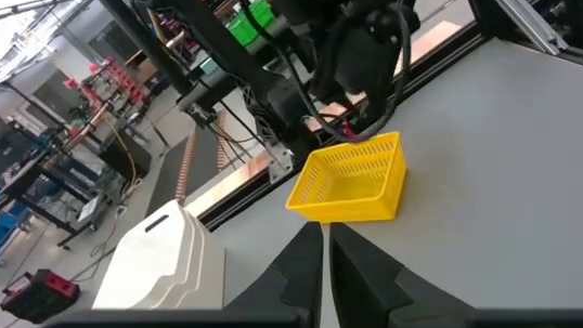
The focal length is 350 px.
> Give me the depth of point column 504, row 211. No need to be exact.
It's about 14 in away.
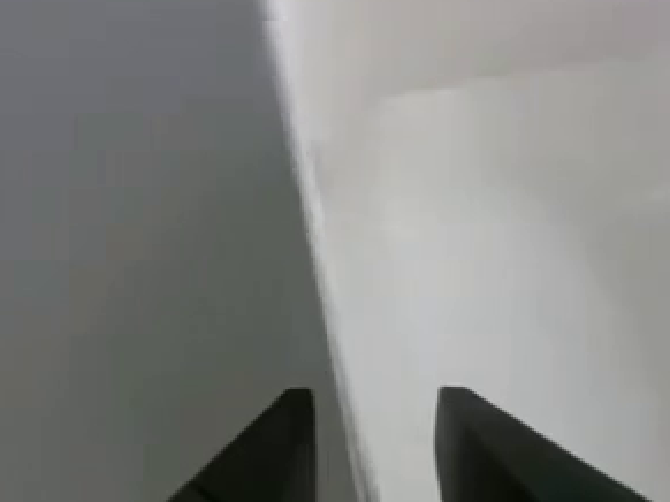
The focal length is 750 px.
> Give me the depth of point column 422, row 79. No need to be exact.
It's about 9 in away.
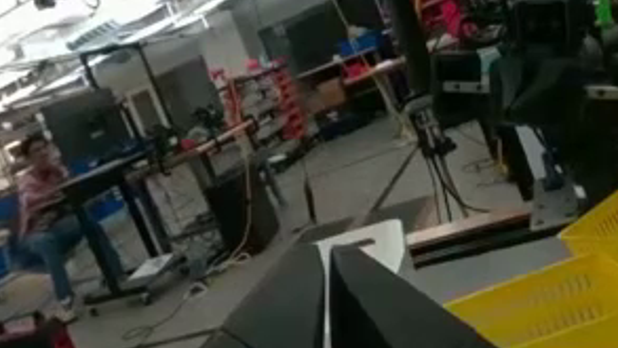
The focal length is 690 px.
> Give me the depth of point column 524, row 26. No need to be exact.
It's about 26 in away.
